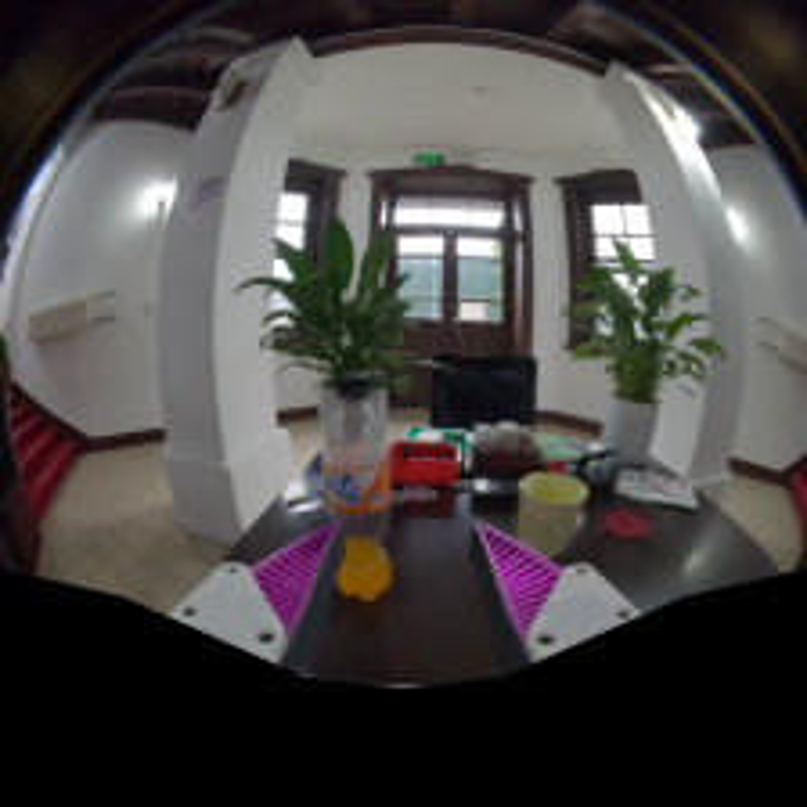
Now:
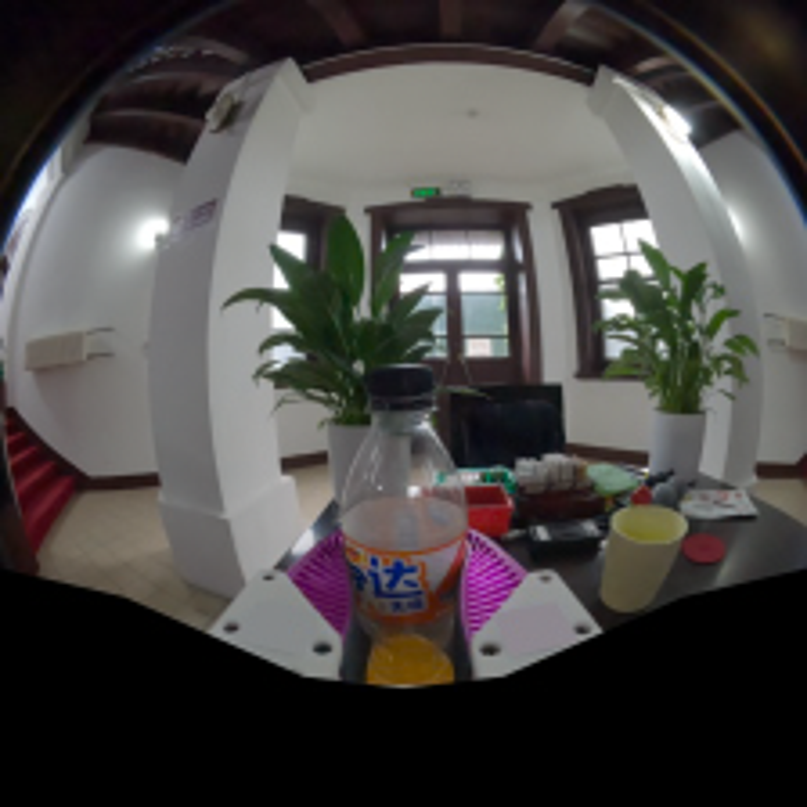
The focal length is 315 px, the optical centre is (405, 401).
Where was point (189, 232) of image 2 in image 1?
[195, 206]
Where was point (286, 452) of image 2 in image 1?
[283, 405]
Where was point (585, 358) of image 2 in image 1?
[575, 331]
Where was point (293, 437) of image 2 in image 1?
[291, 393]
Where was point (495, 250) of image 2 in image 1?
[495, 218]
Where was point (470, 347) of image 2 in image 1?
[463, 311]
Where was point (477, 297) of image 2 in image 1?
[474, 262]
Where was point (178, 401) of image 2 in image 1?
[185, 363]
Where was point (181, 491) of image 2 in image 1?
[186, 445]
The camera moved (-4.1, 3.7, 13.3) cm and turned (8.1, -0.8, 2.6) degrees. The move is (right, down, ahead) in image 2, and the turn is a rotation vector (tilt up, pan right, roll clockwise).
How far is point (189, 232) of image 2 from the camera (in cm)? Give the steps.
Same point in image 1: (195, 206)
Lens distortion: too large to triangulate
Estimated depth ≈ 96.6 cm
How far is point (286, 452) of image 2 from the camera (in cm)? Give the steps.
Same point in image 1: (283, 405)
Lens distortion: small
Corrected for the turn = (283, 405) rotated by (-8.1, 0.8, -2.6) degrees = (288, 455)
Shift in y = 455 - 452 = 3 px, too small to triangulate
Estimated depth ≈ 337.2 cm
